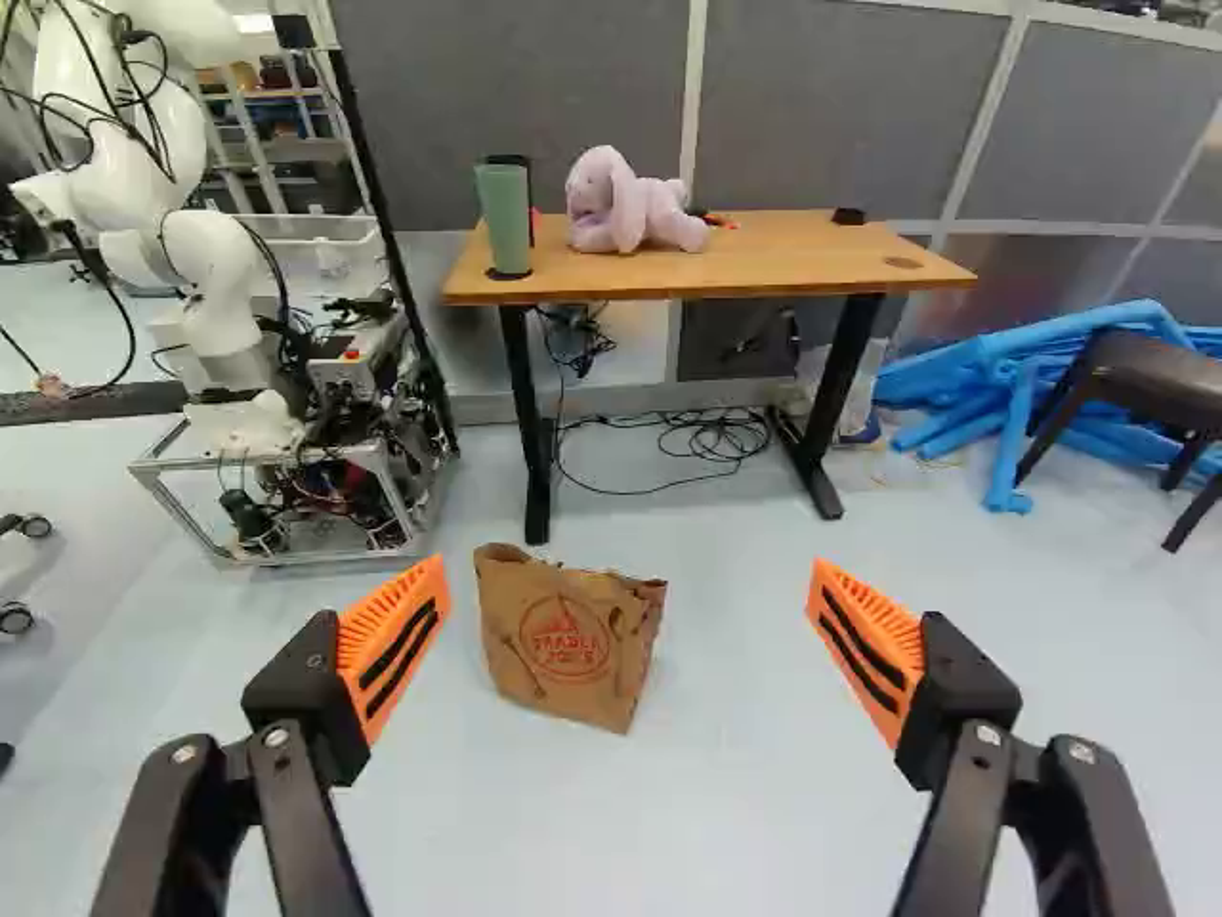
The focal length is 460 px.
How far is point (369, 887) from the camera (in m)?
0.733
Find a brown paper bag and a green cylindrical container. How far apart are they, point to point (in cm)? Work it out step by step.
Brown paper bag: at (569, 635), depth: about 87.9 cm
Green cylindrical container: at (503, 186), depth: about 80.2 cm
Offset in the image plane: about 82.6 cm
Depth offset = 87.9 - 80.2 = 7.7 cm
Distance = sqrt(offset in the image plane^2 + depth offset^2) = sqrt(82.6^2 + 7.7^2) = 83.0 cm
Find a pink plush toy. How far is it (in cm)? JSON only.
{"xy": [621, 211], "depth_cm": 93.9}
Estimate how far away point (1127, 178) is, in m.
1.353
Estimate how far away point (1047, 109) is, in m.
1.218
